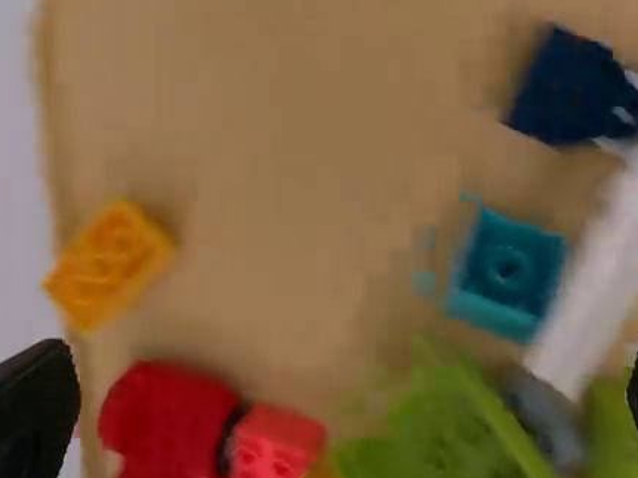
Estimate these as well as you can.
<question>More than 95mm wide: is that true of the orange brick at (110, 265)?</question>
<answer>No.</answer>
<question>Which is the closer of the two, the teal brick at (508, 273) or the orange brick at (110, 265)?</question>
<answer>The teal brick.</answer>
